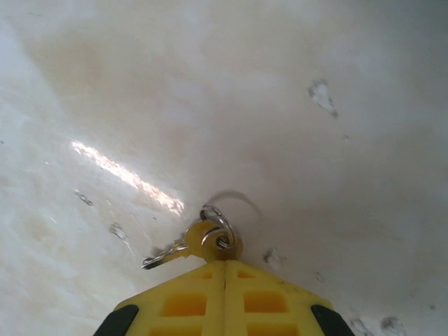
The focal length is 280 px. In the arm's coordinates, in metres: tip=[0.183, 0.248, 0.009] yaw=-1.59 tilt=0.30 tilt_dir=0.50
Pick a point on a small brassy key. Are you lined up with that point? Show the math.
Small brassy key: at (188, 248)
Going straight down, the gripper lands at: (226, 271)
Error right in the image ≈ -0.013 m
Error up in the image ≈ 0.009 m
Image right, in the arm's axes = (cos(yaw), sin(yaw)) = (cos(-1.59), sin(-1.59)) = (-0.019, -1.000)
Image up, in the arm's axes = (-sin(yaw), cos(yaw)) = (1.000, -0.019)
Move = error right × image right + error up × image up = -0.013 × (-0.019, -1.000) + 0.009 × (1.000, -0.019) = (0.009, 0.013) m
New position = tip + move = (0.183, 0.248) + (0.009, 0.013) = (0.192, 0.261) m
Distance to move = √(0.009² + 0.013²) = 0.016 m
Lined up (within 0.02 m)? 0.016 < 0.02, so yes
